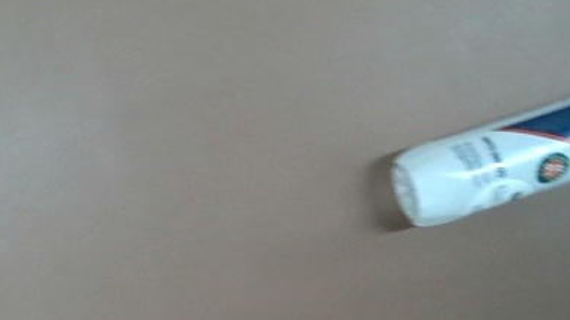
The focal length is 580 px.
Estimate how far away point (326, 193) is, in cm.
56.5
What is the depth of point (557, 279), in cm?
58.7
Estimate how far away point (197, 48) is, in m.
0.54
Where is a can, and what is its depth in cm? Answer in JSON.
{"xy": [455, 177], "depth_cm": 49.5}
